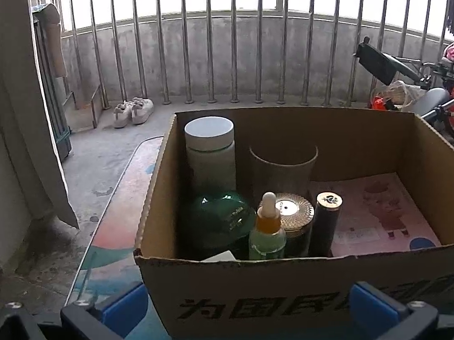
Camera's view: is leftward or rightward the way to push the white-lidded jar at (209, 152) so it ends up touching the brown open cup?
Rightward
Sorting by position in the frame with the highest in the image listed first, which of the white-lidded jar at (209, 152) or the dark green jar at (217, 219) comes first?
The white-lidded jar
